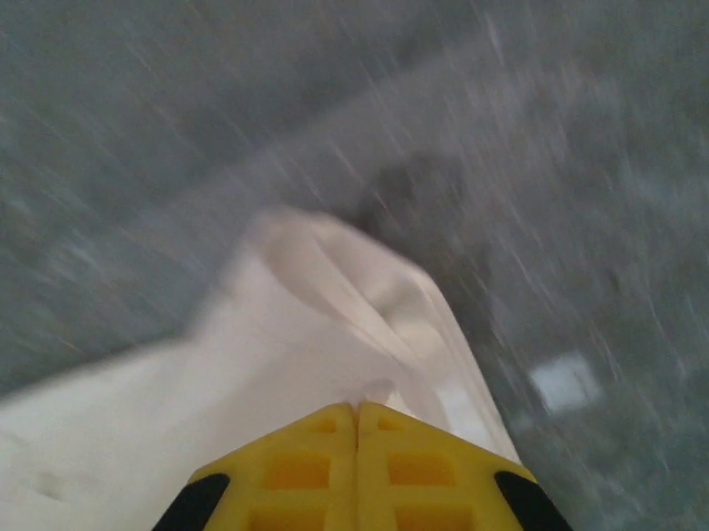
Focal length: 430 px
### what is the distance from camera to the spot at pixel x=688, y=340 minus the distance to the spot at pixel x=345, y=439
around 7.3 centimeters

### Depth to the spot at pixel x=511, y=412, please.
around 15.9 centimeters

### Measure the spot at pixel x=511, y=412 to the spot at pixel x=263, y=217, straight line.
around 11.6 centimeters

